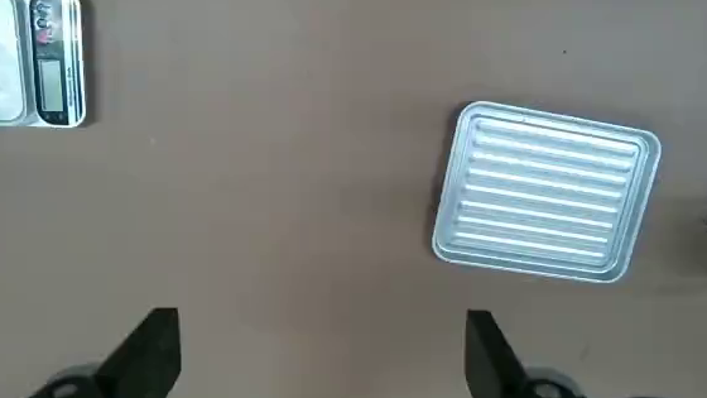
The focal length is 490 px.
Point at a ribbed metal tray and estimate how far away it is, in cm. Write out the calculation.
Location: (547, 190)
Opposite edges: (532, 273), (560, 115)
Span in the image = √((560 − 532)² + (273 − 115)²) = 160 px
True span ≈ 20.0 cm
Depth = focal length × true span ÷ span in the image = 490 × 20.0 ÷ 160 = 61.2 cm
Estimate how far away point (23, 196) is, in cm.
56.1
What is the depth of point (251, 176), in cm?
57.5
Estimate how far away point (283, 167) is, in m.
0.57
